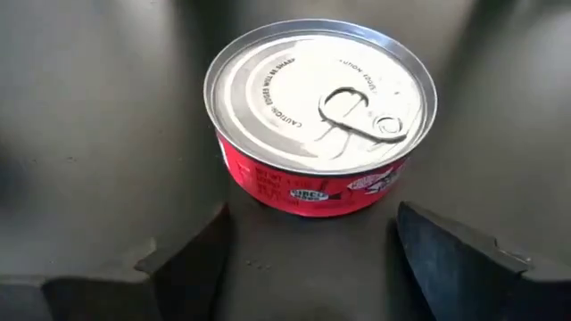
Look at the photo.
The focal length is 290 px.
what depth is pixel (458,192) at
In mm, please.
Roughly 124 millimeters.

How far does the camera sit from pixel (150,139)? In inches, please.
5.6 inches, roughly.

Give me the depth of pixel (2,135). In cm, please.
Maybe 13.9 centimeters.

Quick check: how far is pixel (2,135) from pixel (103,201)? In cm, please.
That's roughly 6.8 centimeters.

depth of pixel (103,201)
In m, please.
The camera is 0.125 meters from pixel (103,201).

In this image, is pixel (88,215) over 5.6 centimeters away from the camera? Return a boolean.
True

